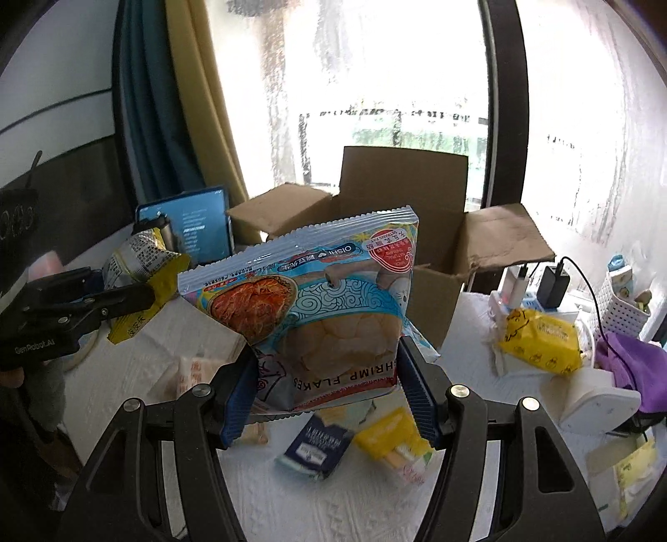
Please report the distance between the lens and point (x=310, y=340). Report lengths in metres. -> about 0.092 metres
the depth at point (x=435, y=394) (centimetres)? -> about 7.5 centimetres
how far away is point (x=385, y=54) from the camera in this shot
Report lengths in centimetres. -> about 83.8 centimetres
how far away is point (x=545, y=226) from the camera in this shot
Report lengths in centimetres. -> about 38.6 centimetres
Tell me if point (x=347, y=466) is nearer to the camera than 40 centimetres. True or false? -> true
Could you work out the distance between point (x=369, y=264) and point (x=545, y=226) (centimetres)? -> about 53.1 centimetres
